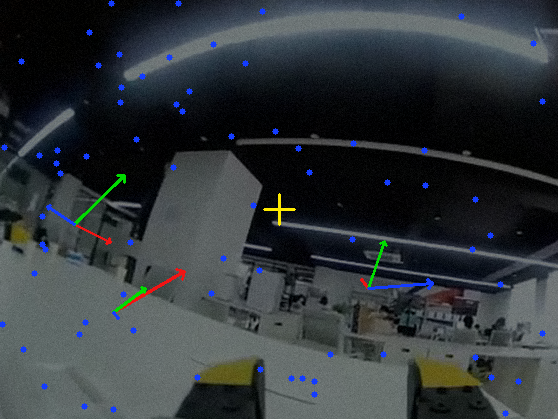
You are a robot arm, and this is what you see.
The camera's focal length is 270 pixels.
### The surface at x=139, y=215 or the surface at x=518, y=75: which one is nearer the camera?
surface at x=518, y=75

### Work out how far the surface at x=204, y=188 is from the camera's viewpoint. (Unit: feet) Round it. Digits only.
11

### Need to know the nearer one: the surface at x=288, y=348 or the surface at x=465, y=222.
surface at x=288, y=348

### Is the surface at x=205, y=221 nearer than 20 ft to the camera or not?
yes

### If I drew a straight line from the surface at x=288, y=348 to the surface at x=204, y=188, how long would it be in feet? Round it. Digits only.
9

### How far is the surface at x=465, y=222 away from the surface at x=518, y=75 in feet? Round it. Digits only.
9

